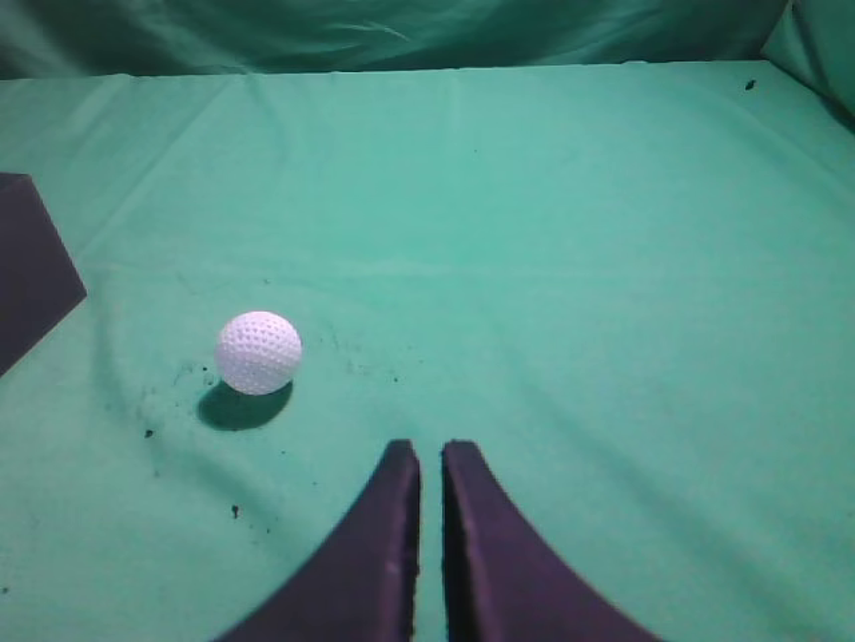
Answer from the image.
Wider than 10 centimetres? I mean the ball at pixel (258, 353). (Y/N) N
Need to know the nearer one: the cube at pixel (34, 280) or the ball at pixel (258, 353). ball
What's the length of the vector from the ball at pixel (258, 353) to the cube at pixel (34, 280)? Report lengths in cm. 15
